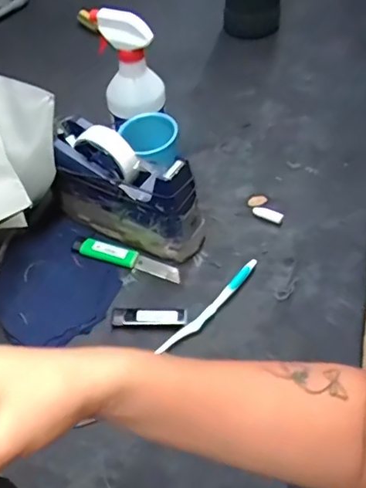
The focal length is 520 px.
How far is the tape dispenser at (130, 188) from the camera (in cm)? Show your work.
Edges: (54, 160), (204, 222)
Real size across the view ≈ 19.1 cm
Apparent size = √((204 - 54)² + (222 - 160)²) = 162 px
Depth = focal length × real size / apparent size = 520 × 19.1 / 162 = 61.3 cm
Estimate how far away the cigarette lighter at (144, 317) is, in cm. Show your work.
Edges: (111, 317), (187, 317)
Real size across the view ≈ 8.1 cm
Apparent size = 187 - 111 = 76 px
Depth = focal length × real size / apparent size = 520 × 8.1 / 76 = 55.4 cm
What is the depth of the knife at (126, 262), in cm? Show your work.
Edges: (74, 242), (179, 274)
Real size across the view ≈ 13.0 cm
Apparent size = √((179 - 74)² + (274 - 242)²) = 110 px
Depth = focal length × real size / apparent size = 520 × 13.0 / 110 = 61.5 cm
